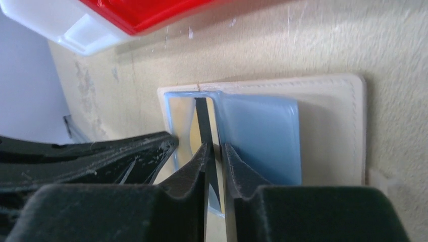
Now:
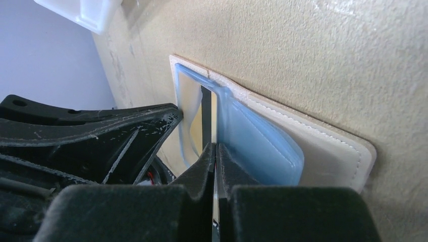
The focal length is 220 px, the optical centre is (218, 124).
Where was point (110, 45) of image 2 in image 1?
[78, 56]
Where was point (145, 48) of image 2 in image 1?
[138, 79]
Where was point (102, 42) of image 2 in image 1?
[64, 49]
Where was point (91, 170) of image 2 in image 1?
hidden
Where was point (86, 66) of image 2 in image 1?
[34, 68]
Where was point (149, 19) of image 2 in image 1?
[154, 56]
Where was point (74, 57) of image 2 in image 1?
[19, 56]
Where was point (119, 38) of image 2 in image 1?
[97, 55]
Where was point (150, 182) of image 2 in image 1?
hidden
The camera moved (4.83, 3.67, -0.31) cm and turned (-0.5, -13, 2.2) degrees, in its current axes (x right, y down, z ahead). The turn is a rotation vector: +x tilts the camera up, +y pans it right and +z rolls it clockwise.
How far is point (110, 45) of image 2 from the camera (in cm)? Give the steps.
Same point in image 1: (78, 56)
Lens distortion: small
Without the rotation = (78, 56) rotated by (0.5, 13, -2.2) degrees = (138, 65)
Shift in x = 138 - 110 = 28 px
Pixels from centre = 138 - 218 = -80 px
Depth = (focal length * move right - pixels from centre * move ahead) / shift = (220 * 4.83 - (-80) * (-0.31)) / 28 = (1062.6 - 24.8) / 28 = 1037.8 / 28 = 37.1 cm
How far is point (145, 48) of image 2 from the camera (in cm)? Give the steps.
Same point in image 1: (138, 79)
Lens distortion: small
Without the rotation = (138, 79) rotated by (0.5, 13, -2.2) degrees = (189, 81)
Shift in x = 189 - 145 = 44 px
Pixels from centre = 189 - 218 = -29 px
Depth = (focal length * move right - pixels from centre * move ahead) / shift = (220 * 4.83 - (-29) * (-0.31)) / 44 = (1062.6 - 8.99) / 44 = 1053.61 / 44 = 23.9 cm
